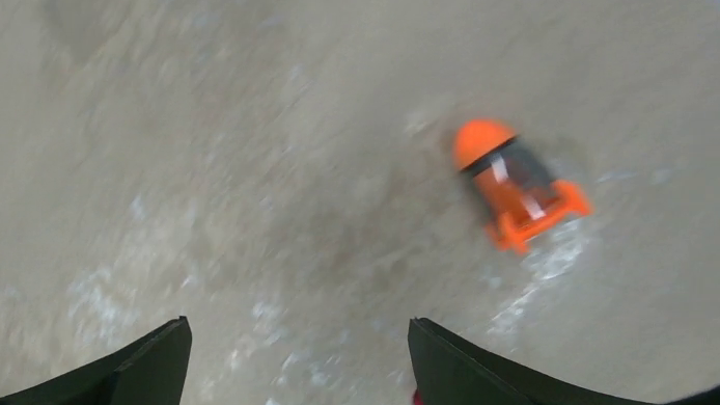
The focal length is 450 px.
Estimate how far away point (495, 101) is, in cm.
18.2
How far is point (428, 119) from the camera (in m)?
0.188
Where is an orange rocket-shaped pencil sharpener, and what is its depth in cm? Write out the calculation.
Position in the image: (526, 199)
Endpoints: (478, 119), (546, 230)
Span in pixels = sqrt((546 - 478)^2 + (230 - 119)^2) = 130 px
Physical span: about 4.8 cm
Depth = focal length * physical span / span in pixels = 450 * 4.8 / 130 = 16.6 cm
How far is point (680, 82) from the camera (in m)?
0.169
